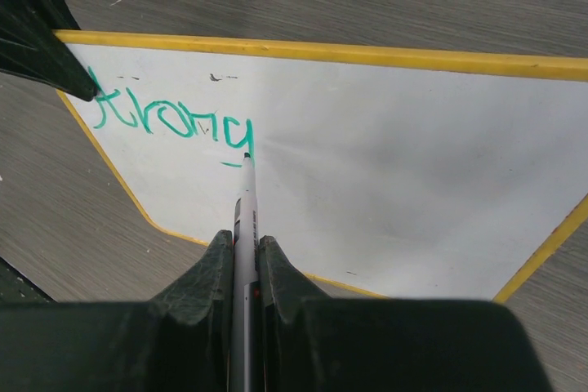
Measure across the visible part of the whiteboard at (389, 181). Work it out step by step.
Real span: about 29.3 cm
Edge pixels: (108, 159), (583, 197)
Span in pixels = sqrt((583 - 108)^2 + (197 - 159)^2) = 477 px
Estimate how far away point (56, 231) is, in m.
0.448
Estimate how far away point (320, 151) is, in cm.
18.8
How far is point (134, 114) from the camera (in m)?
0.224
